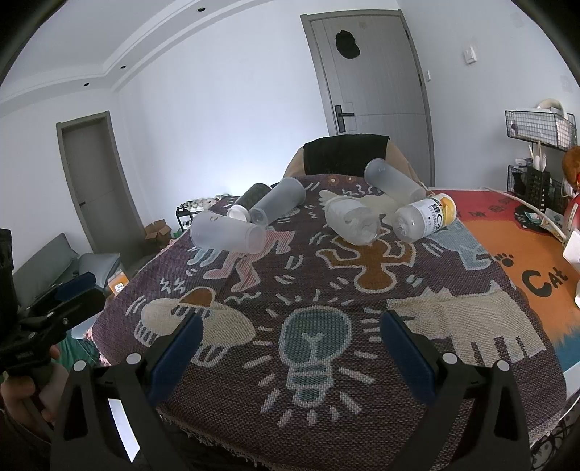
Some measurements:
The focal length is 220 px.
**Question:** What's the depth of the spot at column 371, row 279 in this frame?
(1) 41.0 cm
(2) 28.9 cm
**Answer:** (2) 28.9 cm

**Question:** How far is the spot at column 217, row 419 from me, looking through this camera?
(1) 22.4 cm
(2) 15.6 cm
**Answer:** (2) 15.6 cm

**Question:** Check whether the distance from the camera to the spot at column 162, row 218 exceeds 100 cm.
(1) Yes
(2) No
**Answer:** (1) Yes

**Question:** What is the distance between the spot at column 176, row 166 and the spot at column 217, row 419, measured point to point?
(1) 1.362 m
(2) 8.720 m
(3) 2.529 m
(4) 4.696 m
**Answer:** (3) 2.529 m

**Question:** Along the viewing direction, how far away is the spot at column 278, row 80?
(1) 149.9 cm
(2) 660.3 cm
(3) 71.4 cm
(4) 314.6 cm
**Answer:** (1) 149.9 cm

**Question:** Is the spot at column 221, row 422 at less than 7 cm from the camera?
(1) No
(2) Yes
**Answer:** (1) No

